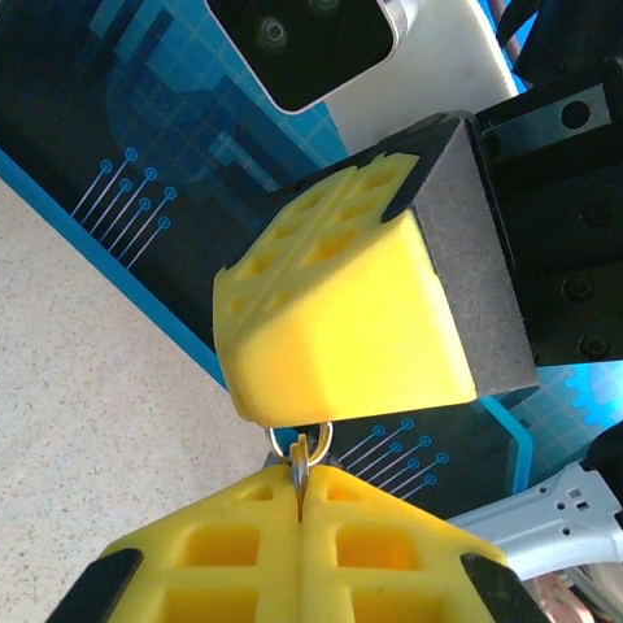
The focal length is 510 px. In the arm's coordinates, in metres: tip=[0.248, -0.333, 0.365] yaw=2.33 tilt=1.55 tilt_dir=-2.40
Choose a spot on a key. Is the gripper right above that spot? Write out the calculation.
Key: pixel (300, 470)
Spot straight below the gripper: (300, 496)
Offset right in the image ≈ -0.007 m
Offset up in the image ≈ -0.004 m
Image right, in the arm's axes = (cos(yaw), sin(yaw)) = (cos(2.33), sin(2.33)) = (-0.688, 0.725)
Image up, in the arm's axes = (-sin(yaw), cos(yaw)) = (-0.725, -0.688)
Move = offset right · image right + offset up · image up = -0.007 · (-0.688, 0.725) + (-0.004) · (-0.725, -0.688) = (0.008, -0.002) m
Target = tip + move = (0.248, -0.333) + (0.008, -0.002) = (0.256, -0.335) m
Length of the move = √(0.008² + (-0.002)²) = 0.008 m
Lined up (within 0.02 m)? 0.008 < 0.02, so yes
